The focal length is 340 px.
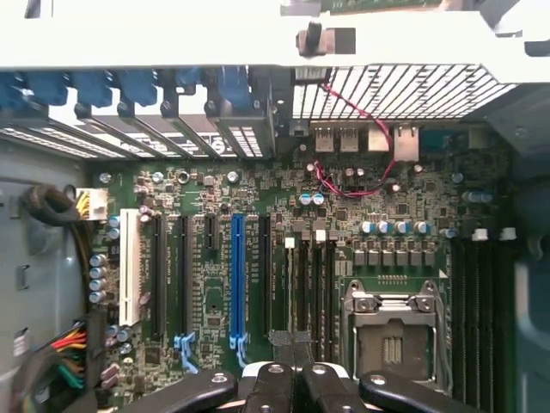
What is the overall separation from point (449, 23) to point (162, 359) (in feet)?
0.893

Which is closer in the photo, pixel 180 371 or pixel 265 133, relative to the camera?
pixel 265 133

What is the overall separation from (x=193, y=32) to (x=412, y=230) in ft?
0.685

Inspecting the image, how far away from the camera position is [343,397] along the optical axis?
3.19 inches

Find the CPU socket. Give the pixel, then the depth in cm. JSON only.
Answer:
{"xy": [391, 332], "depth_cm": 25.2}

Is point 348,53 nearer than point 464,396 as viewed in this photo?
Yes

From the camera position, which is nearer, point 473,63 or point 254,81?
point 473,63

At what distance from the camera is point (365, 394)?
0.275 feet

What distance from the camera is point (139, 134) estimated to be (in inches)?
7.48

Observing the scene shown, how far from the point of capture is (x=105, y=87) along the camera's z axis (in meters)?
0.145

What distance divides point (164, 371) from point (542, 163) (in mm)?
308

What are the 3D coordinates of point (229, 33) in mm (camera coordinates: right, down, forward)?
(-15, -58, 111)

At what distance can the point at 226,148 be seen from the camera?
23.3 centimetres

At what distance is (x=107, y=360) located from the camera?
26.1 centimetres

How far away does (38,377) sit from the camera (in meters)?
0.198

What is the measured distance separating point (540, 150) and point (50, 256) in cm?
31.6

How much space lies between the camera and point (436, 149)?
25.7 cm

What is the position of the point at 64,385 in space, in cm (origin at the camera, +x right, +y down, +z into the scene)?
(-14.7, 12.3, 23.4)
